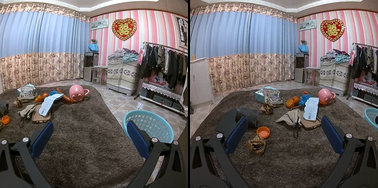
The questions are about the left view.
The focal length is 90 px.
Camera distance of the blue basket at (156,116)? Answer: about 36.5 cm
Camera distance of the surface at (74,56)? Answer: about 276.1 cm
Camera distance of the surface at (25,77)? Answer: about 184.6 cm
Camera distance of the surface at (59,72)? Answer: about 263.6 cm
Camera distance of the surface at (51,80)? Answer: about 255.3 cm
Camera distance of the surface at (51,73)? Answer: about 248.1 cm
